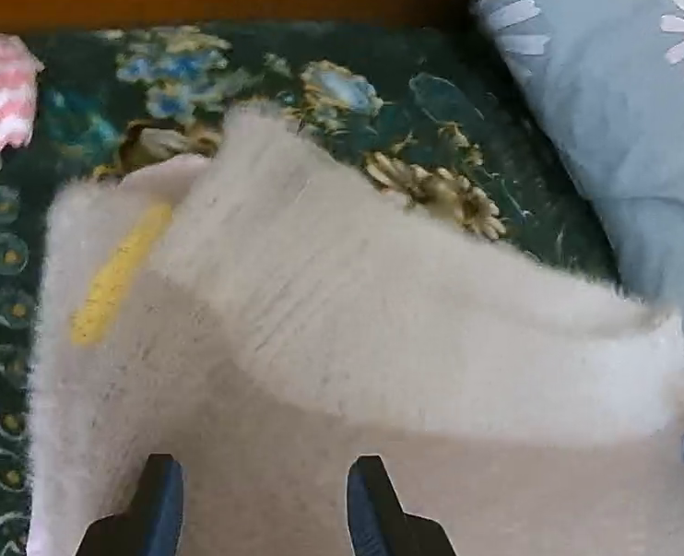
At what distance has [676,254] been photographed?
54.0 centimetres

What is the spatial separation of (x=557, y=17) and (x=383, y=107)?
0.764ft

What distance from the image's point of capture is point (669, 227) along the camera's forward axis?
21.21 inches

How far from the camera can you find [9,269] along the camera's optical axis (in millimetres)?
220

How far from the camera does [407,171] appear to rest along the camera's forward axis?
46.7cm

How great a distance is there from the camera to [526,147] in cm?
66.2

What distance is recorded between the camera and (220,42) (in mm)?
414

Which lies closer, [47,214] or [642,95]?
[47,214]

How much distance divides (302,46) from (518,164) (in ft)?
0.966

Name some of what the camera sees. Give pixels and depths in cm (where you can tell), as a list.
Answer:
- folded fuzzy cream sweater (310,358)
- light blue pillow (659,99): 52.9 cm

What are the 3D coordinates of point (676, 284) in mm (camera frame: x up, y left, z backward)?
(1, -367, -541)

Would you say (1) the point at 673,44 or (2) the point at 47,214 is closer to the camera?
(2) the point at 47,214

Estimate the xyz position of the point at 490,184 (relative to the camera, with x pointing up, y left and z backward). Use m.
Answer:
(0.095, -0.152, -0.555)

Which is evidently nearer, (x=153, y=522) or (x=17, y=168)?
(x=153, y=522)

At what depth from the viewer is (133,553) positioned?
2.93 inches

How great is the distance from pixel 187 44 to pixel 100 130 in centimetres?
13.1

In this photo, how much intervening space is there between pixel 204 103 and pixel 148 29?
0.087 metres

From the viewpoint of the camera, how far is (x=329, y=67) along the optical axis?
0.488 metres
